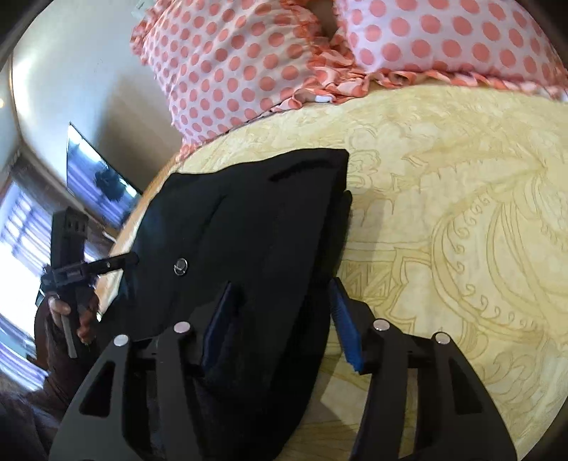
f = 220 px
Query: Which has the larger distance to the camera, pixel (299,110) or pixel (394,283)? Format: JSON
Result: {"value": "pixel (299,110)"}
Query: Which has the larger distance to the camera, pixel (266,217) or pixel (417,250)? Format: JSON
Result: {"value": "pixel (266,217)"}
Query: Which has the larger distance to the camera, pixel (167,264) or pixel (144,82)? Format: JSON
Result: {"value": "pixel (144,82)"}
